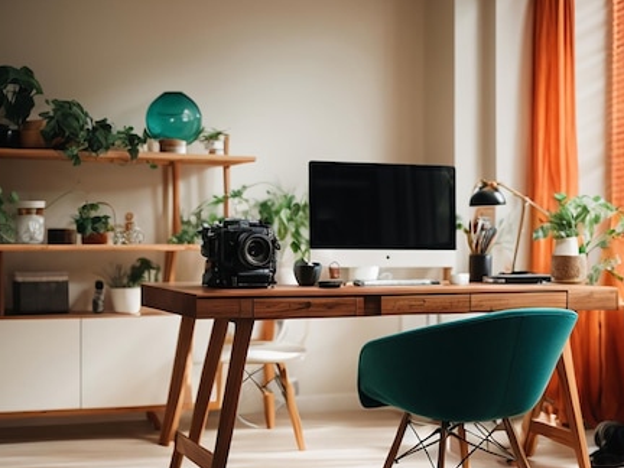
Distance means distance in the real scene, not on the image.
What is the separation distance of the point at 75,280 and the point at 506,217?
217cm

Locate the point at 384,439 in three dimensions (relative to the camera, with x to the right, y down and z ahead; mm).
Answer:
(330, 931, 4967)

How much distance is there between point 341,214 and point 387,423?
1483mm

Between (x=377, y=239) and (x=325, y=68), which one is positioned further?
(x=325, y=68)

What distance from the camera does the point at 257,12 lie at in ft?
18.8

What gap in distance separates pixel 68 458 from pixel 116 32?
2.13m

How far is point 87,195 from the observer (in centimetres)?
544

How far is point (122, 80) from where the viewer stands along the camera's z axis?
5489 mm

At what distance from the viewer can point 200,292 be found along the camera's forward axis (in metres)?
3.65

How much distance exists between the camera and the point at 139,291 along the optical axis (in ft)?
17.4

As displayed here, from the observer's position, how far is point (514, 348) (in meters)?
3.31

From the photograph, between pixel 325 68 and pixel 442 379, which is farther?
pixel 325 68

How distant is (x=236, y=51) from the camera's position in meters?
5.70

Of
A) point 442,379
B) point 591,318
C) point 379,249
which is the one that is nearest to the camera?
point 442,379

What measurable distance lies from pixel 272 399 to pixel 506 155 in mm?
1694

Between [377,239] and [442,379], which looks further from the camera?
[377,239]

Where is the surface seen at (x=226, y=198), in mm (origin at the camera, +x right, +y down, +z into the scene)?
(-414, -170, 5351)

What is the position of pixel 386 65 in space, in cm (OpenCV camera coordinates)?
(40, -91, 600)

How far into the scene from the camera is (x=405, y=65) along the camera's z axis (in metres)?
6.02

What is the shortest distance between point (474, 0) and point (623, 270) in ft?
5.18

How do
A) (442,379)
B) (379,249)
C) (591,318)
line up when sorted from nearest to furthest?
(442,379), (379,249), (591,318)

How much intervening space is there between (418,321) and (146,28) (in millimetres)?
2060

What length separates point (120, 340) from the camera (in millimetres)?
5109
